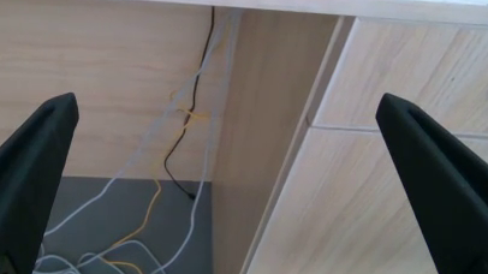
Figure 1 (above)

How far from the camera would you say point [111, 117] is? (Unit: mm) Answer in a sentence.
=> It's about 1015 mm away.
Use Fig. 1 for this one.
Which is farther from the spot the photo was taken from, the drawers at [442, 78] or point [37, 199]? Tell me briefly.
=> The drawers at [442, 78], I'd say.
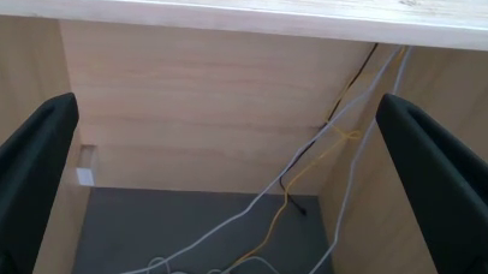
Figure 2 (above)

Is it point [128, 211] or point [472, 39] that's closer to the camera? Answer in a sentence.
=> That's point [472, 39].
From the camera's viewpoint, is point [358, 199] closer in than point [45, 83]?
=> no
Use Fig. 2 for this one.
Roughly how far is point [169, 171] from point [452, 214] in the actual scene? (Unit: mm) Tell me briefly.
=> 1084 mm or so.
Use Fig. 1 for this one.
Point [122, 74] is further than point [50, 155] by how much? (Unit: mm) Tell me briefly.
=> 807 mm, approximately.
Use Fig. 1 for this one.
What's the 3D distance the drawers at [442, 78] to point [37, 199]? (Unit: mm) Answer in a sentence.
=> I'd say 390 mm.
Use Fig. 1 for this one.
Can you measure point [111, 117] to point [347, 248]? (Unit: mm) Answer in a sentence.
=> It's about 678 mm.
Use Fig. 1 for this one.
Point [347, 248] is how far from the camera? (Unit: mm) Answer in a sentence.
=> That's 630 mm.
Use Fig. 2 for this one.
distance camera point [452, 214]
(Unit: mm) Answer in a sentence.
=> It's about 101 mm away.
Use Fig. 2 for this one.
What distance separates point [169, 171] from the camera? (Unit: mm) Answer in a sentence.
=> It's about 1146 mm away.
